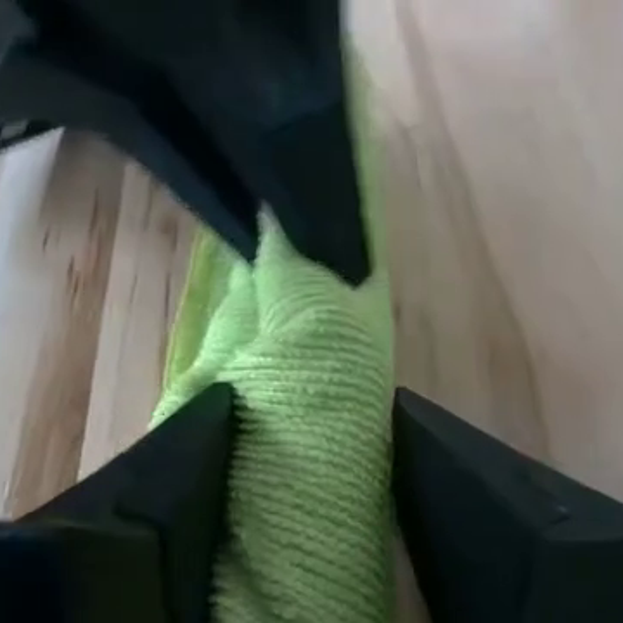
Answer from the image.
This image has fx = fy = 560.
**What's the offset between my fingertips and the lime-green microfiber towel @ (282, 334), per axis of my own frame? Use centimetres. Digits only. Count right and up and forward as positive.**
[-0.7, 1.7, -0.2]

